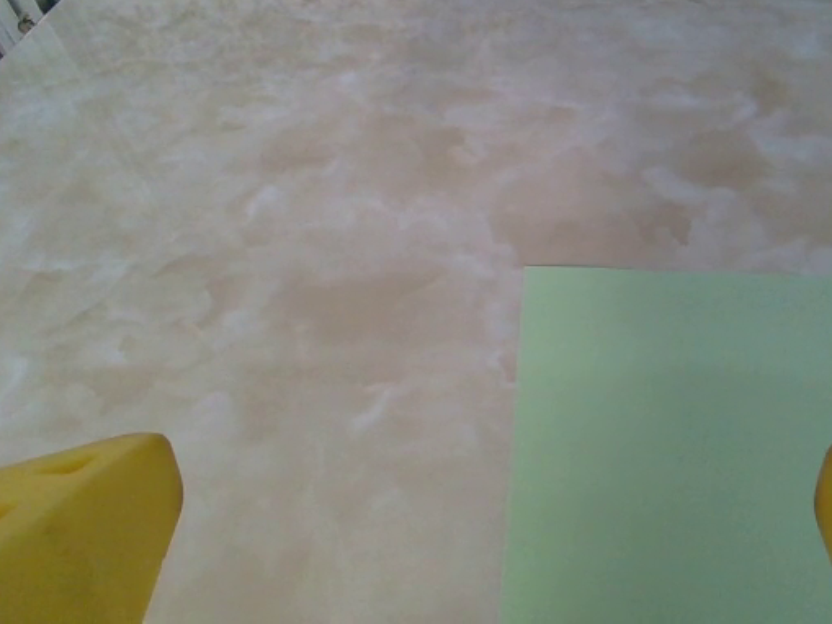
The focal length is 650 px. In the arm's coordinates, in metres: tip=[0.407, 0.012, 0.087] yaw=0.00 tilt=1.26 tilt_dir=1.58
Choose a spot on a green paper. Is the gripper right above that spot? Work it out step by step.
Green paper: pixel (685, 402)
Where the gripper would land: (501, 622)
Gap right in the picture: about 0.052 m
Gap up in the picture: about 0.054 m
Picture right, in the arm's axes = (cos(yaw), sin(yaw)) = (cos(0.00), sin(0.00)) = (1.000, 0.000)
Picture up, in the arm's axes = (-sin(yaw), cos(yaw)) = (0.000, 1.000)
Move = gap right * picture right + gap up * picture up = 0.052 * (1.000, 0.000) + 0.054 * (0.000, 1.000) = (0.052, 0.054) m
Target = tip + move = (0.407, 0.012) + (0.052, 0.054) = (0.459, 0.066) m
Distance to move = sqrt(0.052^2 + 0.054^2) = 0.075 m
Lined up (within 0.02 m)? 0.075 >= 0.02, so no
